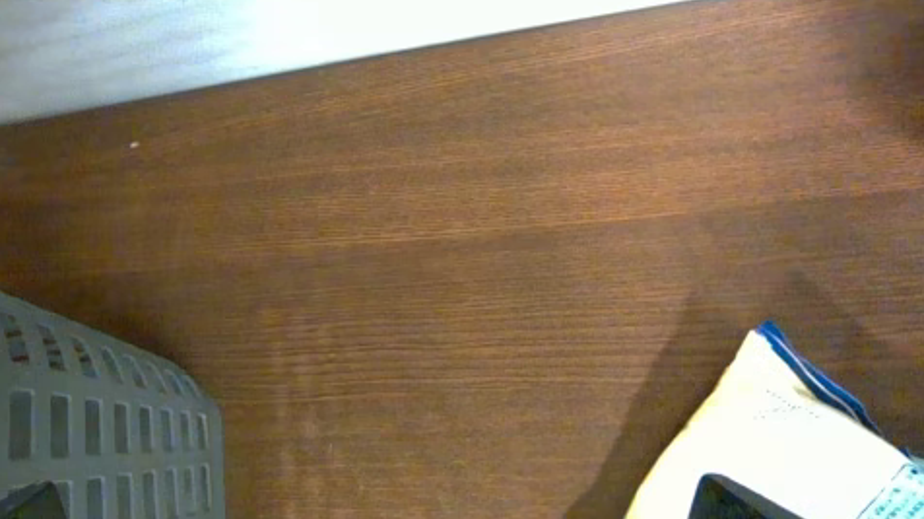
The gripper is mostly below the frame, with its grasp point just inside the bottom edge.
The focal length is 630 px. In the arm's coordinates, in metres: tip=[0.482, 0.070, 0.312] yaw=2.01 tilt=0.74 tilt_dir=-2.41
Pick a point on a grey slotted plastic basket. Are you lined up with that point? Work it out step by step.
Grey slotted plastic basket: pixel (59, 407)
Going straight down, the gripper lands at: (511, 465)
Error right in the picture ≈ -0.189 m
Error up in the picture ≈ 0.026 m
Picture right, in the arm's axes = (cos(yaw), sin(yaw)) = (cos(2.01), sin(2.01)) = (-0.425, 0.905)
Picture up, in the arm's axes = (-sin(yaw), cos(yaw)) = (-0.905, -0.425)
Move = error right × picture right + error up × picture up = -0.189 × (-0.425, 0.905) + 0.026 × (-0.905, -0.425) = (0.057, -0.182) m
New position = tip + move = (0.482, 0.070) + (0.057, -0.182) = (0.539, -0.112) m
Length of the move = √(0.057² + (-0.182)²) = 0.191 m
Lined up (within 0.02 m)? 0.191 ≥ 0.02, so no
